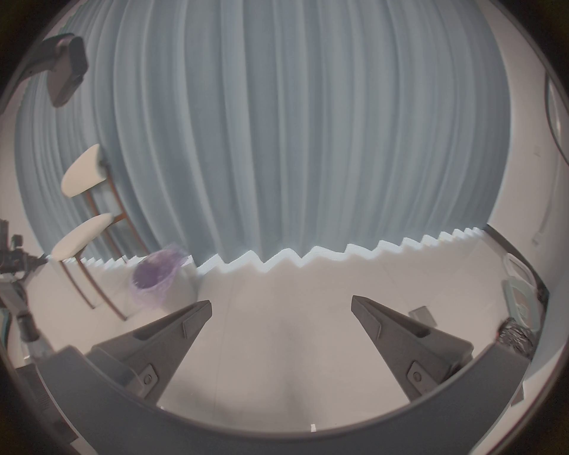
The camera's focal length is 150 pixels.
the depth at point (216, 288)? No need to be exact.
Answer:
Approximately 69 cm.
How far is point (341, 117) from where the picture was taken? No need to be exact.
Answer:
Approximately 45 cm.
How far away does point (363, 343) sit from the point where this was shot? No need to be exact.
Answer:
Approximately 43 cm.
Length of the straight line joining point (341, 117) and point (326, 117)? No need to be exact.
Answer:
Approximately 6 cm.
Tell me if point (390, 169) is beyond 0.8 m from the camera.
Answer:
No.
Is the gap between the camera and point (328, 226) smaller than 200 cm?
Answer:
Yes.
